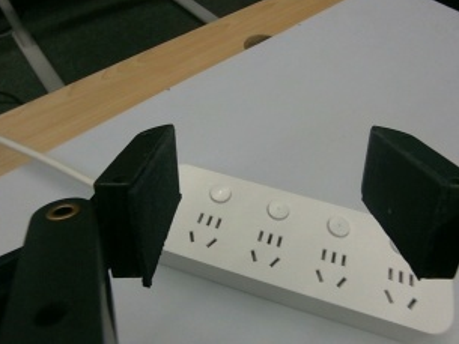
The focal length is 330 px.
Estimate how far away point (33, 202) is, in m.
0.26
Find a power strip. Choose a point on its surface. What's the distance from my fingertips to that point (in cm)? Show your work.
Where the fingertips would meet: pixel (262, 149), depth ≈ 10.8 cm
Power strip: pixel (294, 250), depth ≈ 21.0 cm
Ahead = object depth − fingertip depth = 21.0 − 10.8 = 10.2 cm
Right of the fingertips ≈ 2.5 cm
Down from the fingertips ≈ 6.0 cm
Distance = √(ahead² + right² + down²) = √(10.2² + 2.5² + 6.0²) = 12.1 cm
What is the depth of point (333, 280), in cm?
20.0
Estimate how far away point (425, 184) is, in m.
0.08
